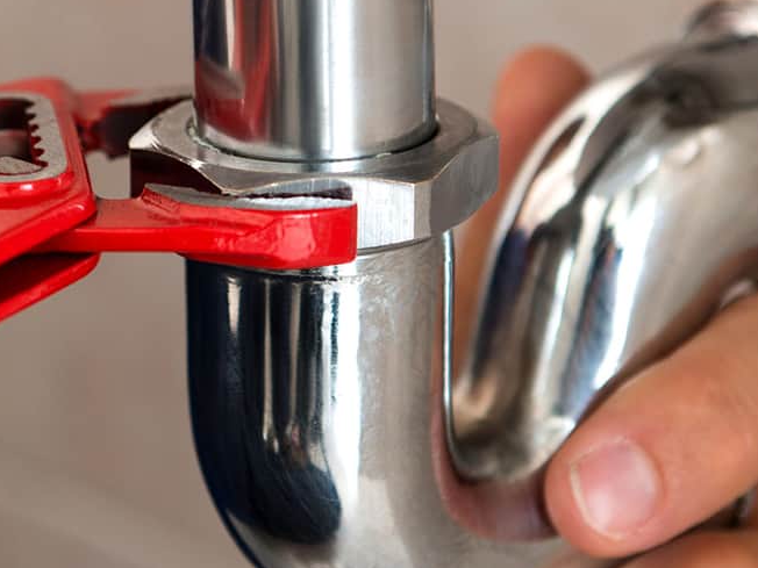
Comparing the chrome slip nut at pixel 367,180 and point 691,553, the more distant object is point 691,553.
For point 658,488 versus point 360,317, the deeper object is point 658,488.
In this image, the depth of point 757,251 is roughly 38.0 cm.
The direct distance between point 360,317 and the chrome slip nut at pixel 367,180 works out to 2.3 cm.
